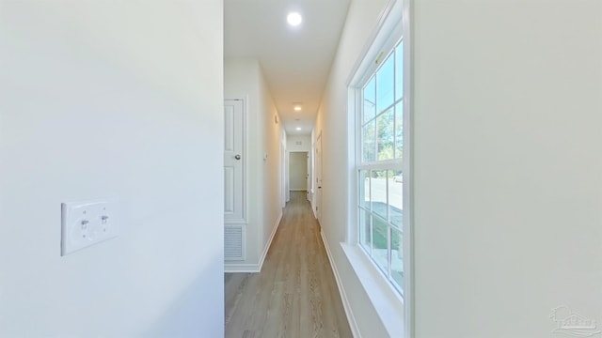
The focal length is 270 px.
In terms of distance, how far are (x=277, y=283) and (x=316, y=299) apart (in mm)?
565

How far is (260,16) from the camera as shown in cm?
249

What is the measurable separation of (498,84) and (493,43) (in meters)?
0.09

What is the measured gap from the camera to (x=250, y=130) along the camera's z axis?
340cm

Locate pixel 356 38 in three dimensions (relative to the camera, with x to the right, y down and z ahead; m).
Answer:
(0.42, -0.97, 2.02)

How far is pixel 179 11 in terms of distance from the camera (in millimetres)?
1068

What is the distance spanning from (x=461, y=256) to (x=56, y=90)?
0.98m

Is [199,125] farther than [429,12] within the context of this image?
Yes

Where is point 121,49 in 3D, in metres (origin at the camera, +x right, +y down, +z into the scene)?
(-0.48, -0.32, 0.73)

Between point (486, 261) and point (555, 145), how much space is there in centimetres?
29

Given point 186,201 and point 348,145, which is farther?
point 348,145

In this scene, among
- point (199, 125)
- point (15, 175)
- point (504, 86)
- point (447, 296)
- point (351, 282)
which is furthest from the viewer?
point (351, 282)

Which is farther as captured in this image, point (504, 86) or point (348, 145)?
point (348, 145)

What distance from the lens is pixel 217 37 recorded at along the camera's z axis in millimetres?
1623

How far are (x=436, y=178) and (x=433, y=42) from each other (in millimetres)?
417

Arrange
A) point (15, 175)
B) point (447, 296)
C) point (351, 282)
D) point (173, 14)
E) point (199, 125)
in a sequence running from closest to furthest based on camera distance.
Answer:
point (15, 175) < point (447, 296) < point (173, 14) < point (199, 125) < point (351, 282)

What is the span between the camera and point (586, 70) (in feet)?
1.30

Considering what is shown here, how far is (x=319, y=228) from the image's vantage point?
18.5 feet

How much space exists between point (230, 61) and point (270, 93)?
55.3 inches

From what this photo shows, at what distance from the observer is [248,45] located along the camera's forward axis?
306 cm

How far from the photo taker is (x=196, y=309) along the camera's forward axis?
125 cm

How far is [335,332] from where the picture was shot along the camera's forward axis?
82.0 inches

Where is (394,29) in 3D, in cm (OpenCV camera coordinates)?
(48, -72, 138)
